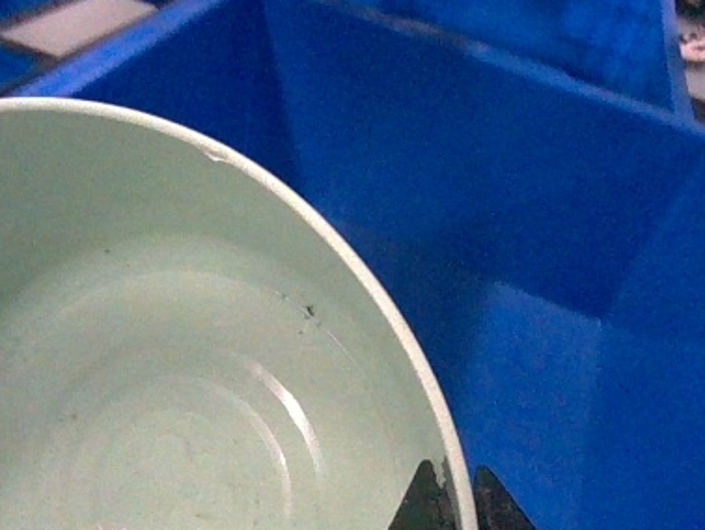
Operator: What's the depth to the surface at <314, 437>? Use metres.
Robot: 0.123 metres.
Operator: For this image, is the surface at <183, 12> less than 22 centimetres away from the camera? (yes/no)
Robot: No.
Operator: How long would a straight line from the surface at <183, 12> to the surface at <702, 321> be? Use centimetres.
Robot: 33.5 centimetres.
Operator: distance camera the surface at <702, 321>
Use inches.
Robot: 14.4 inches.
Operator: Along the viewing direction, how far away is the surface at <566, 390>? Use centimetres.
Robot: 51.3 centimetres.
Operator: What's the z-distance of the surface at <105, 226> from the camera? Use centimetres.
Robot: 12.1 centimetres.
